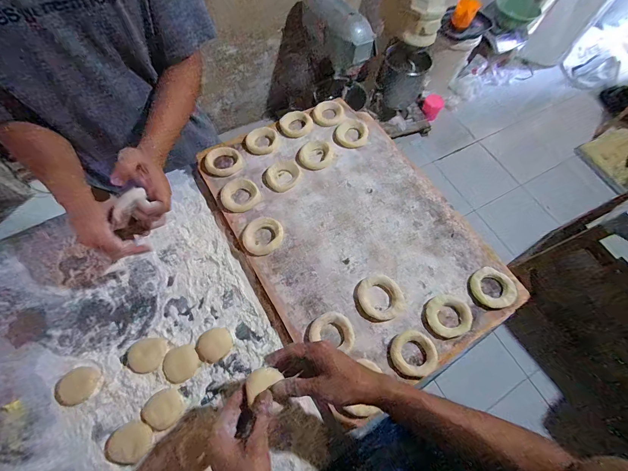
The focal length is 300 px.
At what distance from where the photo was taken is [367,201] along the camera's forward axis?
64.0 centimetres

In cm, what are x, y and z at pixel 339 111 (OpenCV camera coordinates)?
(6.3, -30.0, 73.3)

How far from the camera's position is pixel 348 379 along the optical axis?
0.38 metres

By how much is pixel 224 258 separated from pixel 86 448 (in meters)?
0.34

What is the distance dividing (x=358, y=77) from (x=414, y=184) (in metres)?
1.16

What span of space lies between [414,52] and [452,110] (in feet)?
2.19

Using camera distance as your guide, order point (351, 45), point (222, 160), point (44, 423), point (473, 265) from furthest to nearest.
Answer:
point (351, 45), point (222, 160), point (473, 265), point (44, 423)

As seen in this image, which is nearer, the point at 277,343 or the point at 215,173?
the point at 277,343

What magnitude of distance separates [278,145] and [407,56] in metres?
1.37

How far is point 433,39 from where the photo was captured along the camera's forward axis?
1.48 m

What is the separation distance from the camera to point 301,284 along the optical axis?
1.822 ft

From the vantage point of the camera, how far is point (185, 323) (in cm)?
53.5

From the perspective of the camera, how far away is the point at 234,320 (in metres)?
0.54

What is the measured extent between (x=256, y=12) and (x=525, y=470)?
180.0 centimetres

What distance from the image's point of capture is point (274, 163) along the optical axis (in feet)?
2.16

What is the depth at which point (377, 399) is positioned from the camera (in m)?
0.37

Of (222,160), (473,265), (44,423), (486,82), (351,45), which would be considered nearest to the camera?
(44,423)

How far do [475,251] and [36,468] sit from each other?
79.6cm

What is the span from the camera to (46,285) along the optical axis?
1.778 feet

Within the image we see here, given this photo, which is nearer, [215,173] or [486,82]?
[215,173]

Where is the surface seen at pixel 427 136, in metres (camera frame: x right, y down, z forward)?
(0.747, -0.657, 2.004)

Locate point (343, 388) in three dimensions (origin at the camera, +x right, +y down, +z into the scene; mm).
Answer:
(37, 190, 377)

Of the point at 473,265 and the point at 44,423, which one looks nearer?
the point at 44,423
